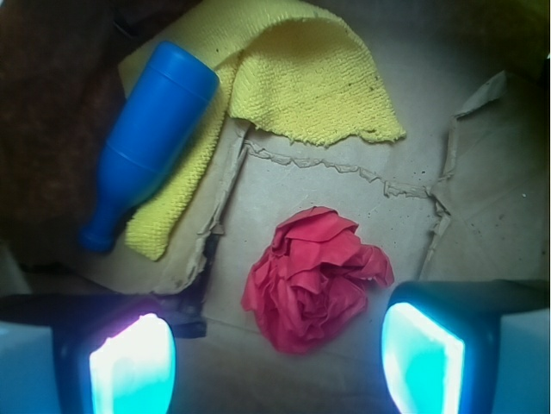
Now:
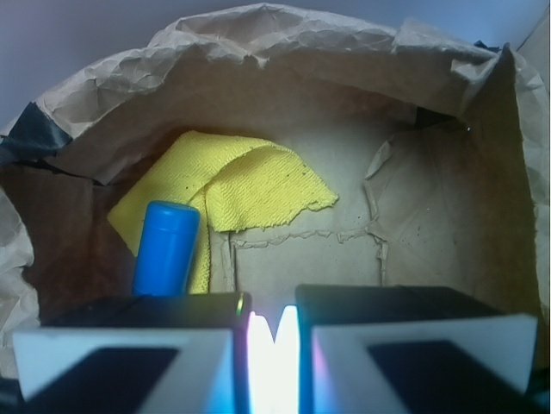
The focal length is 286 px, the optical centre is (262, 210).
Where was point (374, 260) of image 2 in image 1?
[424, 235]
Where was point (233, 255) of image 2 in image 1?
[242, 158]
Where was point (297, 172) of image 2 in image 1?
[363, 84]
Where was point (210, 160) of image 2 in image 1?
[256, 14]
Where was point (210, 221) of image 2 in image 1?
[230, 105]
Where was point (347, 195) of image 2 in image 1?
[418, 138]
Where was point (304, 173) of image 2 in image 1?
[372, 89]
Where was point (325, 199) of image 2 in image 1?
[388, 130]
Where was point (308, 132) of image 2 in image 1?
[397, 40]
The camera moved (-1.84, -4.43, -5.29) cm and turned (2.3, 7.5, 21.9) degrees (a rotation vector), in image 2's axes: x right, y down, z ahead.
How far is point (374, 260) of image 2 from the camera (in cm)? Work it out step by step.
Same point in image 1: (424, 235)
Lens distortion: small
Corrected for the turn = (424, 235) rotated by (-2.3, -7.5, -21.9) degrees = (378, 193)
Disparity in y = 193 - 260 = -67 px
Pixels from centre = 193 - 210 = -17 px
Depth = (focal length · move down - pixels from centre · move ahead) / disparity = (286 · (-4.43) - (-17) · (-5.29)) / (-67) = (-1266.98 - 89.93) / (-67) = -1356.91 / (-67) = 20.3 cm
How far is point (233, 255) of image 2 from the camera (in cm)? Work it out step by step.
Same point in image 1: (242, 158)
Lens distortion: small
Corrected for the turn = (242, 158) rotated by (-2.3, -7.5, -21.9) degrees = (189, 187)
Disparity in y = 187 - 255 = -68 px
Pixels from centre = 187 - 210 = -23 px
Depth = (focal length · move down - pixels from centre · move ahead) / disparity = (286 · (-4.43) - (-23) · (-5.29)) / (-68) = (-1266.98 - 121.67) / (-68) = -1388.65 / (-68) = 20.4 cm
